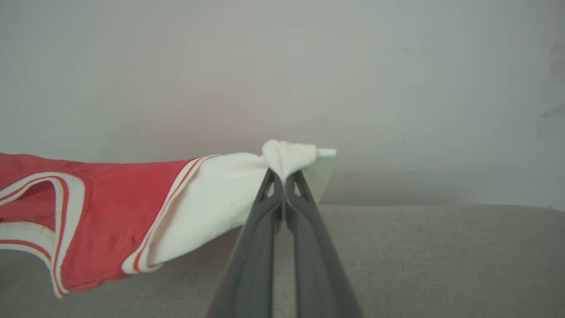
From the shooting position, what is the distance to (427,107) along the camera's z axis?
340 millimetres

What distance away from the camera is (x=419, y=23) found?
263 mm

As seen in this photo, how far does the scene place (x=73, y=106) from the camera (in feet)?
1.268

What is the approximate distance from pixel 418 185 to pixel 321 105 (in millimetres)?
260

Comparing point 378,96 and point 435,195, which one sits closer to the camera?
point 378,96

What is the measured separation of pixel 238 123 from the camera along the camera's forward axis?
0.387 m

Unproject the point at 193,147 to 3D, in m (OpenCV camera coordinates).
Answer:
(-0.178, -0.016, 0.437)

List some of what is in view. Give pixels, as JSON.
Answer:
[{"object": "garment", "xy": [111, 221]}]

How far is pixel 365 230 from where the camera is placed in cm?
22.4

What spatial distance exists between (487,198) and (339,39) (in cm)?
44.4

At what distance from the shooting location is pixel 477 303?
6.43 inches

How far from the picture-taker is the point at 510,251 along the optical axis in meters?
0.190

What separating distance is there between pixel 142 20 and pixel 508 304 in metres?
0.496

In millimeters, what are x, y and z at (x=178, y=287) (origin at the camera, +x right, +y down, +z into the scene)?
(-97, 124, 198)

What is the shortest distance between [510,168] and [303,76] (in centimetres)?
45.2

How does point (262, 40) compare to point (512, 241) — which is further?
point (262, 40)

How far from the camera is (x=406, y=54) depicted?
0.947 ft

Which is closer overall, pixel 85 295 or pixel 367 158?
pixel 85 295
